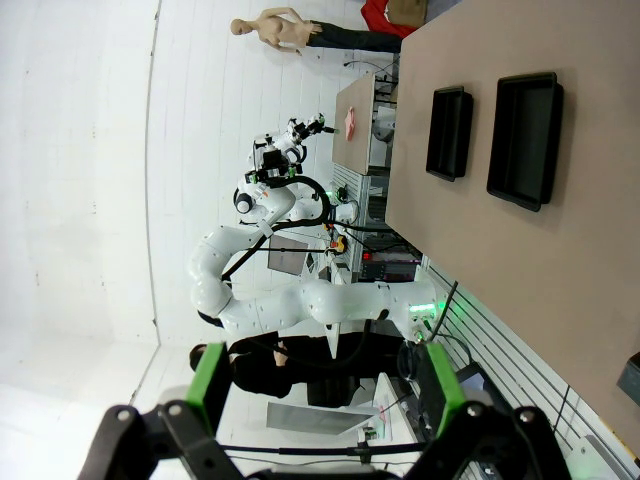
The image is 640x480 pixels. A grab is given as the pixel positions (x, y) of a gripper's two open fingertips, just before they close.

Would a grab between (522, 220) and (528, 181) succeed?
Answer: Yes

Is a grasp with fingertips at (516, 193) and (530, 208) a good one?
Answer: No

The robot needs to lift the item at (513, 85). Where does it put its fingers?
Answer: [[519, 213], [527, 187]]

